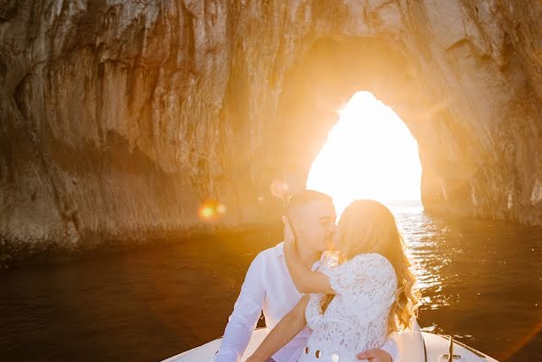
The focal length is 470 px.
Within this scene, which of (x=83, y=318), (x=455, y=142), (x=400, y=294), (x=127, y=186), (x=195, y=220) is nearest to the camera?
(x=400, y=294)

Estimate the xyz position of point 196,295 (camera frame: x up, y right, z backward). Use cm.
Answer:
(-183, -119, -767)

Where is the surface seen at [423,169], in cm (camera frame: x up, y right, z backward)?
(93, 1188, -3636)

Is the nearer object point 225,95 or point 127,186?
point 127,186

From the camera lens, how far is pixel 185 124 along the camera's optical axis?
17733mm

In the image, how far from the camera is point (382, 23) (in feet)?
69.3

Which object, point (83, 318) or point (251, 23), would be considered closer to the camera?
point (83, 318)

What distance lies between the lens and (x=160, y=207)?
1651 centimetres

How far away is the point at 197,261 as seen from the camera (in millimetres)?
11553

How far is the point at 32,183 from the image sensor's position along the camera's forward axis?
11.8 meters

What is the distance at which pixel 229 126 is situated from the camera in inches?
794

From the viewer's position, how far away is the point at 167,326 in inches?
236

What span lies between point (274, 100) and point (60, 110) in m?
10.3

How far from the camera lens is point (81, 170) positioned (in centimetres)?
1367

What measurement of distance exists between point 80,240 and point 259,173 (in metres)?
11.6

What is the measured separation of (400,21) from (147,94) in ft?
38.2

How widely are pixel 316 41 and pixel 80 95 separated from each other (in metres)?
12.7

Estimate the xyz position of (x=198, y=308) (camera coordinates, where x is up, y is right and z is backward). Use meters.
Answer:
(-1.82, -1.03, -6.86)

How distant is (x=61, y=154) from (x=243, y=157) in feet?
30.5

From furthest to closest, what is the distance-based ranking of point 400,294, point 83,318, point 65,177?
point 65,177 > point 83,318 > point 400,294

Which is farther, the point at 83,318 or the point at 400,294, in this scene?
the point at 83,318

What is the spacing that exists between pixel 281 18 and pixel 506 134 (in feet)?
34.8

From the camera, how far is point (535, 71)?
49.8 feet
